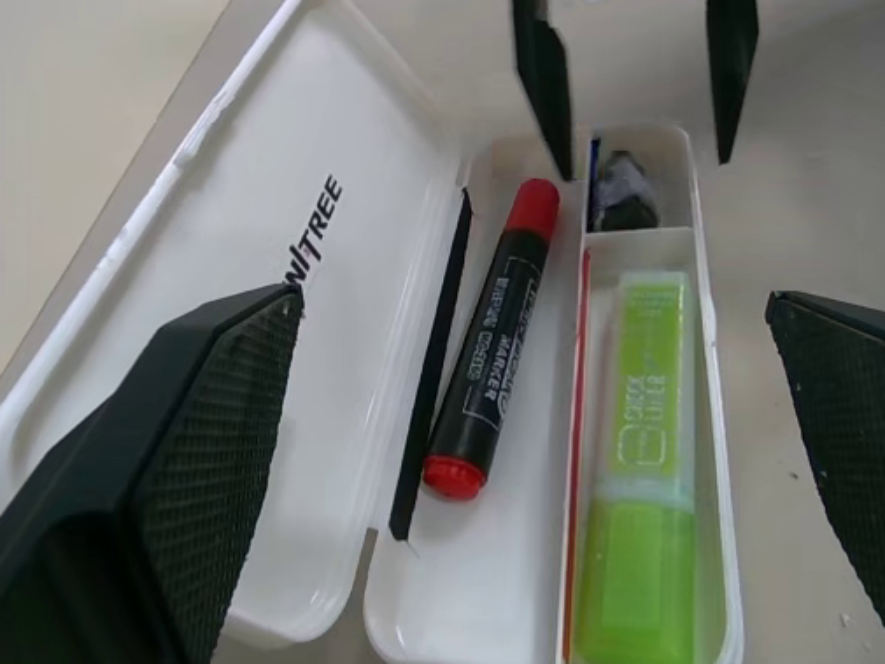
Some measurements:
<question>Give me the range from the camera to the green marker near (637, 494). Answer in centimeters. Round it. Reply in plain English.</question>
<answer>The green marker near (637, 494) lies at roughly 17 cm from the camera.</answer>
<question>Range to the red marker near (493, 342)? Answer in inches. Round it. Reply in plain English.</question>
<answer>The red marker near (493, 342) sits 8 in from the camera.</answer>
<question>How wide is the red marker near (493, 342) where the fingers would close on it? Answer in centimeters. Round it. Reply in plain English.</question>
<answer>The real width of the red marker near (493, 342) is roughly 2 cm.</answer>
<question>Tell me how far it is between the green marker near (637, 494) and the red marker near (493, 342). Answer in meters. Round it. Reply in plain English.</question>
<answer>The estimated distance from the red marker near (493, 342) to the green marker near (637, 494) is 0.06 m.</answer>
